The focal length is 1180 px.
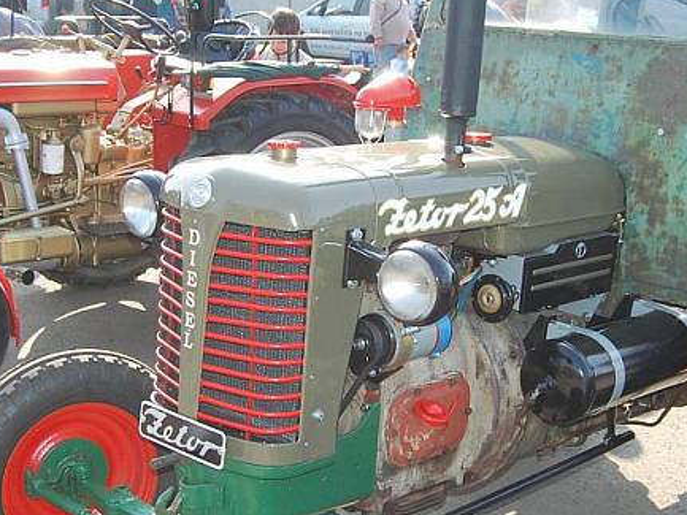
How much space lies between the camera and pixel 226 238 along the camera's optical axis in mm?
2650

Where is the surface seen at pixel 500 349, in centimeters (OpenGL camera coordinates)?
(42, -25, -317)

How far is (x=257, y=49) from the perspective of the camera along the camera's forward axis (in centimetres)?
933

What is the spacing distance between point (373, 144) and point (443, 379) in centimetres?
69

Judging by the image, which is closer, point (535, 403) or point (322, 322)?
point (322, 322)

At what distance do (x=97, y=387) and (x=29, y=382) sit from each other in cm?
20

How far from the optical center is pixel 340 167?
2823 mm

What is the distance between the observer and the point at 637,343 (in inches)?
130

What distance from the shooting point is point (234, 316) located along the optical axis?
8.74ft

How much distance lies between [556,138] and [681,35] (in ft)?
1.52

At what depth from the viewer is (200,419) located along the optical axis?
274cm

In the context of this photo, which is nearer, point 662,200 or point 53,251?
point 662,200

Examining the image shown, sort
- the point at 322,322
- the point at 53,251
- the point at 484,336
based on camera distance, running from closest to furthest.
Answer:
the point at 322,322 < the point at 484,336 < the point at 53,251

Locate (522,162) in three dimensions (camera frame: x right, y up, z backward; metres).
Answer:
(0.48, 0.26, -3.18)

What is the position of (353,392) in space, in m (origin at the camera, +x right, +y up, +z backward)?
(0.02, -0.32, -2.80)

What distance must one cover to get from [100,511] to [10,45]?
4421 millimetres

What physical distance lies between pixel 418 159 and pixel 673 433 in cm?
250

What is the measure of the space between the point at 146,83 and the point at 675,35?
13.3 ft

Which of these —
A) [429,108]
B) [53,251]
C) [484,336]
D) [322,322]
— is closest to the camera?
[322,322]

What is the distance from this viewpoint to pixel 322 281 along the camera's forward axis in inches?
104

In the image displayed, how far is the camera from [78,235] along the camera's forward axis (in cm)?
598

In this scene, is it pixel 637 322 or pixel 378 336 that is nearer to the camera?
pixel 378 336

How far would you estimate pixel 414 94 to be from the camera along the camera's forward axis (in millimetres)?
3515
